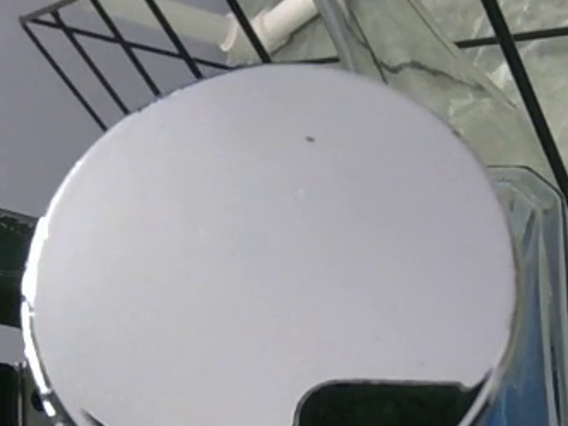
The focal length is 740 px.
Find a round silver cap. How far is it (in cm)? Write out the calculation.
Position in the image: (269, 317)
Edges: (23, 288), (513, 305)
Span in the image = √((513 − 23)² + (305 − 288)²) = 490 px
Physical span ≈ 4.9 cm
Distance from the camera = focal length × physical span / span in the image = 740 × 4.9 / 490 = 7.4 cm
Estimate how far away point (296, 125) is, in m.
0.080
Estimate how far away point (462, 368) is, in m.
0.071
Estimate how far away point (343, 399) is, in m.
0.071
